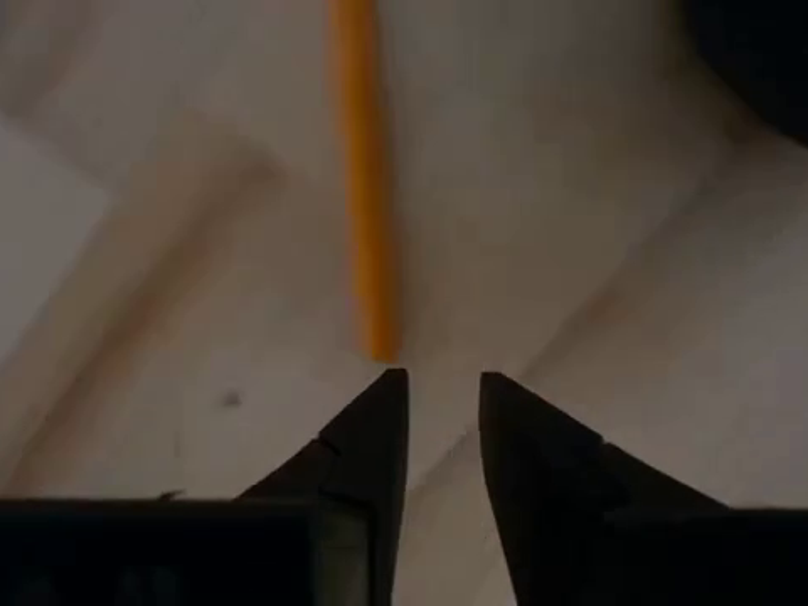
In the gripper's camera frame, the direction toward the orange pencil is up.
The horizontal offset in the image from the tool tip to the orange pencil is 0.018 m left.
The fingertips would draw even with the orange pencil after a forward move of 0.017 m.
